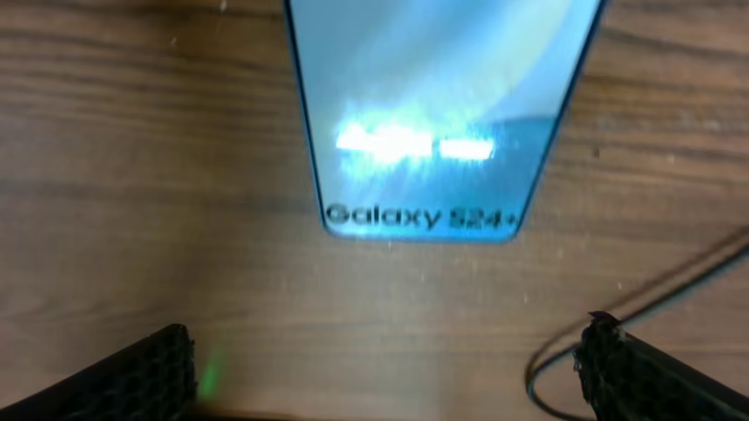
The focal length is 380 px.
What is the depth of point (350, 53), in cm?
9.9
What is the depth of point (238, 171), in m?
0.141
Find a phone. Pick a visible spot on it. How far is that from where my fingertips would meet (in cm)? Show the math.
Where the fingertips would meet: at (371, 345), depth ≈ 9.5 cm
Phone: at (439, 107), depth ≈ 10.9 cm
Ahead = object depth - fingertip depth = 10.9 - 9.5 = 1.4 cm
Right of the fingertips ≈ 1.9 cm
Down from the fingertips ≈ -6.3 cm
Distance = sqrt(ahead^2 + right^2 + down^2) = sqrt(1.4^2 + 1.9^2 + (-6.3)^2) = 6.7 cm
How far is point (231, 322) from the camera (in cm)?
22.6
